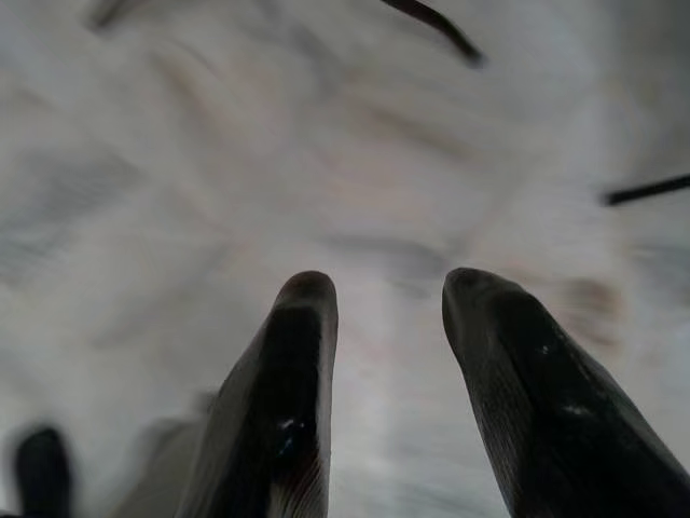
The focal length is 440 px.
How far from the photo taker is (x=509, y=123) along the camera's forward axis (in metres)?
0.804

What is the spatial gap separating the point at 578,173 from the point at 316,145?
0.486m

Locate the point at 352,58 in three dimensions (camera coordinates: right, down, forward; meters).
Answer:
(0.008, -0.355, 0.797)

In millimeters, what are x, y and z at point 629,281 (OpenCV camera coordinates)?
(516, 52, 796)

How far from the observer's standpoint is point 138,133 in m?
0.763

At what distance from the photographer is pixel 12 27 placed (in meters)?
0.789

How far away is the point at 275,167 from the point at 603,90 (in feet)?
2.108

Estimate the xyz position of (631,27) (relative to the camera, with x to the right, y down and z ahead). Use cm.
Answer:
(56.2, -44.6, 86.4)

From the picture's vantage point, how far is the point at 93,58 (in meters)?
0.782

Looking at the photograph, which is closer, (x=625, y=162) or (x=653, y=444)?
(x=653, y=444)

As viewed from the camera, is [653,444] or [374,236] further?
[374,236]

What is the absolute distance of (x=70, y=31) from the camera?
78.9 centimetres

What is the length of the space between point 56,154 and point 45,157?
0.062ft

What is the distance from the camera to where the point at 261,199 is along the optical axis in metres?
0.753

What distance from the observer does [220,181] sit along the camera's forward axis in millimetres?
754

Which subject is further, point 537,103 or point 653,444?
point 537,103

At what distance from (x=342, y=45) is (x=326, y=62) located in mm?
44

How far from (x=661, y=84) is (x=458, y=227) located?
1.674 ft

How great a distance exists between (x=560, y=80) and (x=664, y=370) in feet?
1.861

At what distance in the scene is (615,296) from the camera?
0.789 metres

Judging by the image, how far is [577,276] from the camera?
78.2 centimetres
